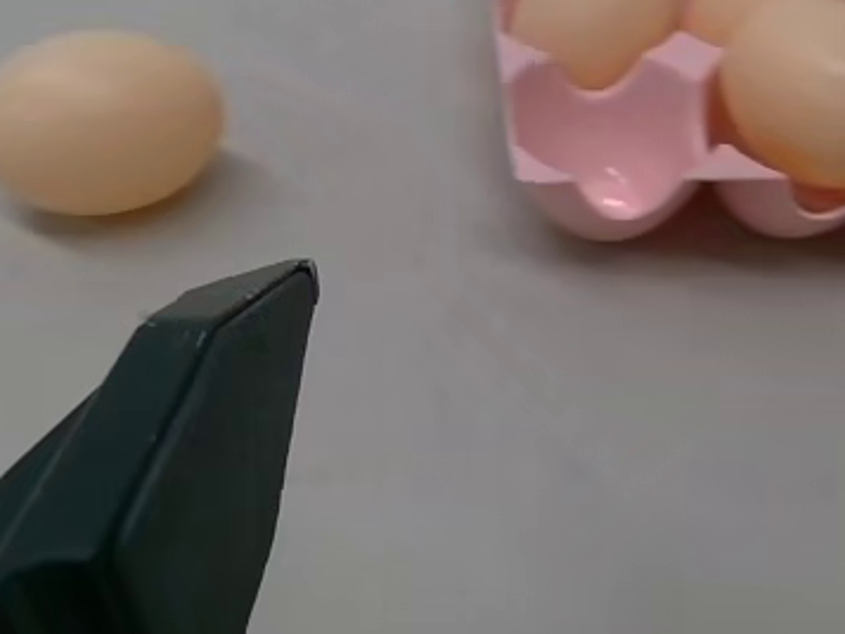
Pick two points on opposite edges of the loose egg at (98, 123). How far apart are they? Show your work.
Actual size ≈ 3.8 cm
Edges: (98, 29), (98, 216)
Apparent size = 216 − 29 = 187 px
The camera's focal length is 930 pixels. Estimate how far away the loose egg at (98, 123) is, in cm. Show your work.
Distance from the camera = focal length × actual size / apparent size = 930 × 3.8 / 187 = 18.9 cm
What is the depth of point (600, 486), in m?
0.165
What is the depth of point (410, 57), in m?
0.266
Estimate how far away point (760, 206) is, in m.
0.209
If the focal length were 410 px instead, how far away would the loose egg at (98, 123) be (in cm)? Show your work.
Distance from the camera = focal length × actual size / apparent size = 410 × 3.8 / 187 = 8.3 cm
